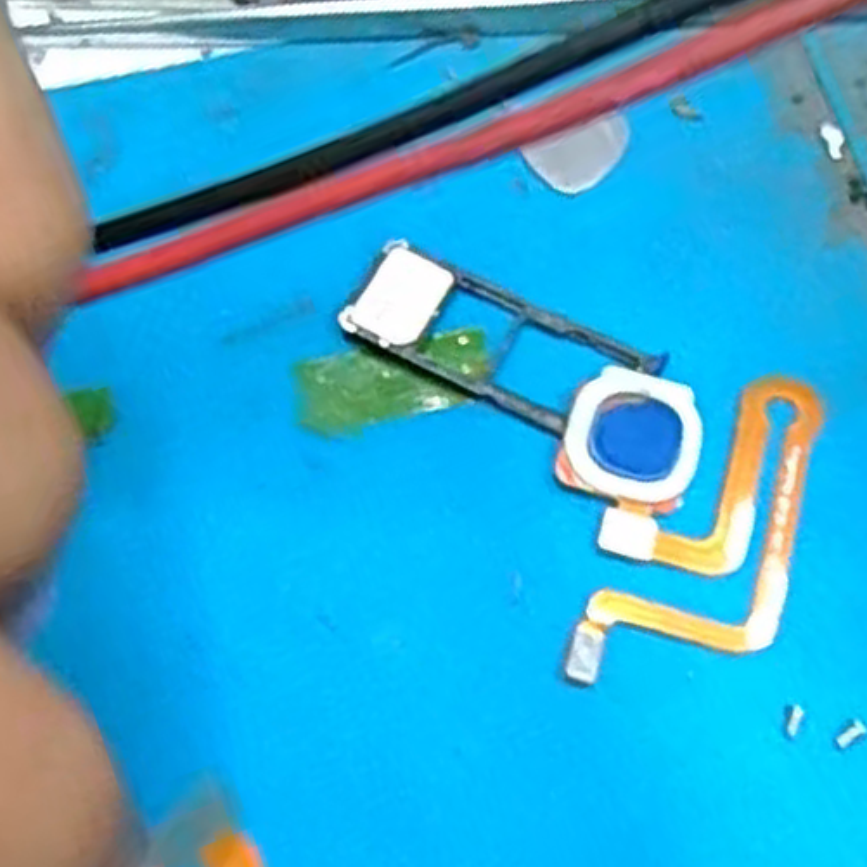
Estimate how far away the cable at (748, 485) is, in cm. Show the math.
Endpoints: (812, 389), (568, 683)
True size ≈ 4.4 cm
Size in the image = √((812 - 568)² + (683 - 389)²) = 382 px
Focal length ≈ 1310 px
Distance from the camera = focal length · true size / size in the image = 1310 · 4.4 / 382 = 15.1 cm
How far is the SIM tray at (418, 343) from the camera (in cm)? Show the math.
Endpoints: (380, 250), (653, 377)
True size ≈ 3.7 cm
Size in the image = √((653 - 380)² + (377 - 250)²) = 301 px
Distance from the camera = focal length · true size / size in the image = 1310 · 3.7 / 301 = 16.1 cm
